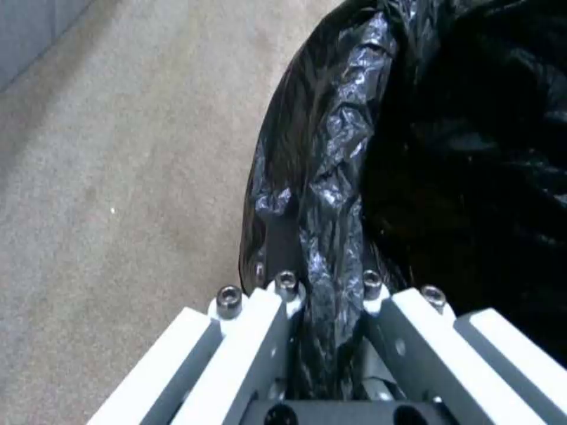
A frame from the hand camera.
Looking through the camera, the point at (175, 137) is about 0.49 meters away.
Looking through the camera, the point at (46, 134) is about 0.41 meters away.
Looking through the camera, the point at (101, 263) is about 0.38 meters away.
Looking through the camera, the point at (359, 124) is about 0.11 meters away.
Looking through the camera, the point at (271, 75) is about 0.63 meters away.
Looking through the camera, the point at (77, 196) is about 0.40 meters away.
